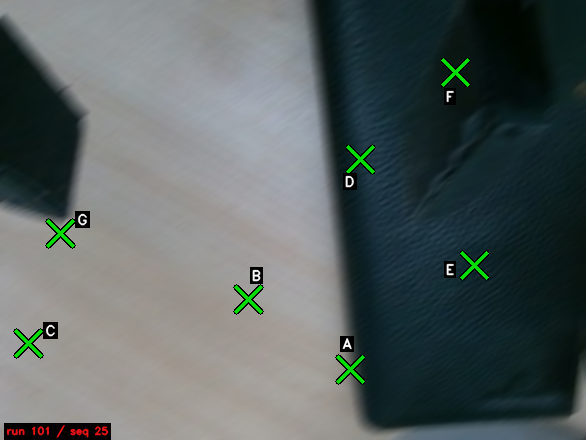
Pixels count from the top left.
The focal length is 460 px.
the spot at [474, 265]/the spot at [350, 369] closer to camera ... the spot at [474, 265]
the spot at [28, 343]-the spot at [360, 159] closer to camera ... the spot at [360, 159]
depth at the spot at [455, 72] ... 3 inches
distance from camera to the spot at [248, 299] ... 8 inches
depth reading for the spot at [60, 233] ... 8 inches
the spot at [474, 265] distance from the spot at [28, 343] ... 8 inches
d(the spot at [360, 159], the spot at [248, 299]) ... 3 inches
